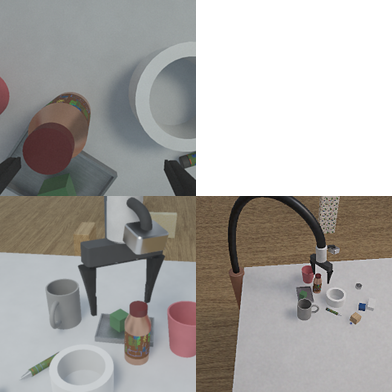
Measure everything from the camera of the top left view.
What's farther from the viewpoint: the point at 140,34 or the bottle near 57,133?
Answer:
point at 140,34
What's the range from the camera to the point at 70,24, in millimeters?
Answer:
235
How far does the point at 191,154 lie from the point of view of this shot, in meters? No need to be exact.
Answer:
0.25
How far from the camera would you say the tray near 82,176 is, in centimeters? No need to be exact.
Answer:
26
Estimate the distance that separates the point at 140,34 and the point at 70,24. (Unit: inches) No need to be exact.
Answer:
3
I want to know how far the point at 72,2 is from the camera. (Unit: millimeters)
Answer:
231
